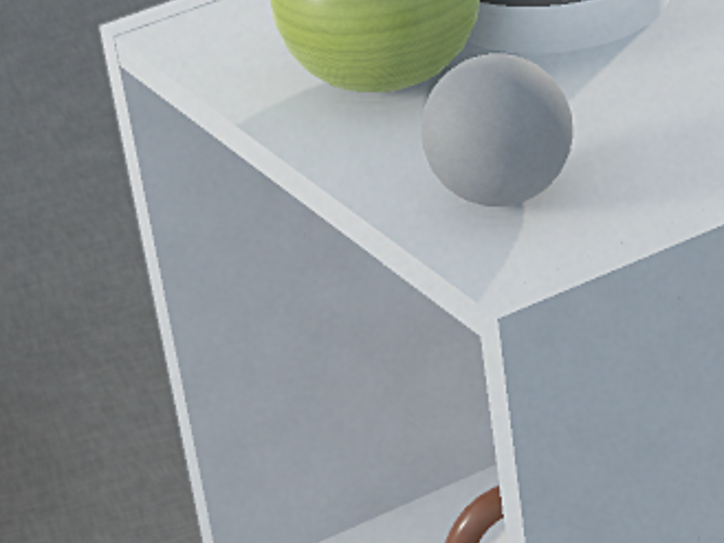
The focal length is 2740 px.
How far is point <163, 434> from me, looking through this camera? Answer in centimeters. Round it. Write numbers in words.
Two hundred sixty-one centimetres.
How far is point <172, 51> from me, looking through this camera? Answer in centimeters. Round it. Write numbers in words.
Eighty-four centimetres.
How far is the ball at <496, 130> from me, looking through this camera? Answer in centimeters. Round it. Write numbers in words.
Seventy centimetres.
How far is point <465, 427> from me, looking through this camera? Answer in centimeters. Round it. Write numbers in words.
Ninety-eight centimetres.
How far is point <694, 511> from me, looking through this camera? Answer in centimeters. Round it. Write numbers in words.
Seventy-four centimetres.
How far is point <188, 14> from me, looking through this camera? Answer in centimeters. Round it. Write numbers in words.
Eighty-six centimetres.
